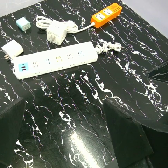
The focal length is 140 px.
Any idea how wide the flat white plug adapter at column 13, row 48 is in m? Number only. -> 0.061
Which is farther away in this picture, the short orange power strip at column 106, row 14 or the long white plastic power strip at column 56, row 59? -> short orange power strip
